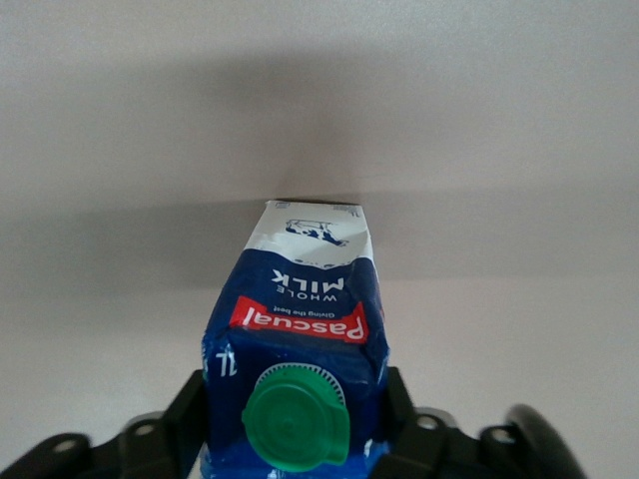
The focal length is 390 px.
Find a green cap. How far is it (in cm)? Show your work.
Pixel: (296, 419)
Edges: (246, 428), (345, 409)
Apparent size = √((345 − 246)² + (428 − 409)²) = 101 px
Physical size ≈ 3.2 cm
Distance from the camera = focal length × physical size ÷ apparent size = 390 × 3.2 ÷ 101 = 12.4 cm
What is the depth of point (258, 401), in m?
0.122
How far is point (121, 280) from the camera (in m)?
0.343
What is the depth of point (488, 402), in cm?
39.8
